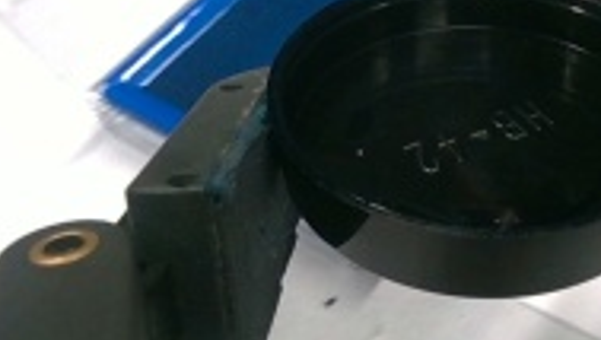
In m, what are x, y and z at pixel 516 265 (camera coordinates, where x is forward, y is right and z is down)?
(0.065, 0.021, 0.009)

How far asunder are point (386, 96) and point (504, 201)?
22 millimetres

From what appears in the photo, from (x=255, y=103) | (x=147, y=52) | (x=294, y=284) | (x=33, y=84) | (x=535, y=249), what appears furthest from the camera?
(x=33, y=84)

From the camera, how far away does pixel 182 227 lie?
69 millimetres

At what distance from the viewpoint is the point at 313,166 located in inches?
2.95

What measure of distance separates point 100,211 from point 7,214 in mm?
25

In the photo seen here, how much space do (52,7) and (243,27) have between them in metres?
0.08

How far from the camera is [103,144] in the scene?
209mm

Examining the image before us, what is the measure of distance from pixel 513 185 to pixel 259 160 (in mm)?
31

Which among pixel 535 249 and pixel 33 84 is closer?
pixel 535 249

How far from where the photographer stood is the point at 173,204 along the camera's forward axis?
0.225 feet

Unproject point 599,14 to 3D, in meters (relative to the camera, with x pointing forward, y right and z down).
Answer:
(0.084, 0.038, -0.020)

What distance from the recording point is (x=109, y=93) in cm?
19.6

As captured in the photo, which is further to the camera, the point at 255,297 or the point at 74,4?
the point at 74,4

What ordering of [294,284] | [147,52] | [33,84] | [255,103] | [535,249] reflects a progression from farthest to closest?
[33,84], [147,52], [294,284], [255,103], [535,249]

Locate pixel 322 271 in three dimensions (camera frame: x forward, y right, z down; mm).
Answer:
(170, 6, 25)

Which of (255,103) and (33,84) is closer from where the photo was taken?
(255,103)

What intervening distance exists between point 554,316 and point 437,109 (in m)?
0.08

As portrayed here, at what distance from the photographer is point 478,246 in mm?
63

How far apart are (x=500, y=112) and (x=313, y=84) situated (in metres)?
0.03

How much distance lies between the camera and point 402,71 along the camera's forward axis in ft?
0.31

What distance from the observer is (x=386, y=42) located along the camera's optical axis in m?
0.09

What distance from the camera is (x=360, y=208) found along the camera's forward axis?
6.8 cm
